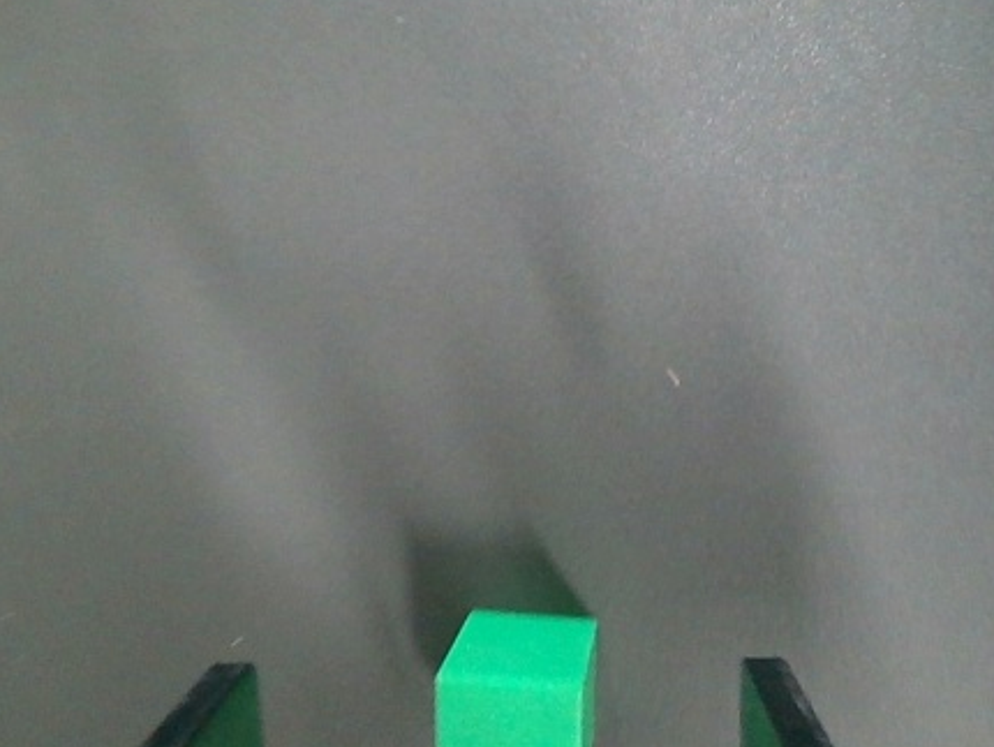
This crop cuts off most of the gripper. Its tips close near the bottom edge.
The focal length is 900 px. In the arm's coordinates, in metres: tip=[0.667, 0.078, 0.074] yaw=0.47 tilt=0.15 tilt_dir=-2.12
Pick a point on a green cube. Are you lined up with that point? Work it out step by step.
Green cube: at (514, 688)
Where the gripper would land: (556, 574)
Offset right in the picture ≈ -0.006 m
Offset up in the picture ≈ -0.016 m
Picture right, in the arm's axes = (cos(yaw), sin(yaw)) = (cos(0.47), sin(0.47)) = (0.892, 0.453)
Picture up, in the arm's axes = (-sin(yaw), cos(yaw)) = (-0.453, 0.892)
Move = offset right · picture right + offset up · picture up = -0.006 · (0.892, 0.453) + (-0.016) · (-0.453, 0.892) = (0.002, -0.017) m
Goal = tip + move = (0.667, 0.078) + (0.002, -0.017) = (0.669, 0.061) m
Distance to move = √(0.002² + (-0.017)²) = 0.017 m
Lined up (within 0.02 m)? 0.017 < 0.02, so yes
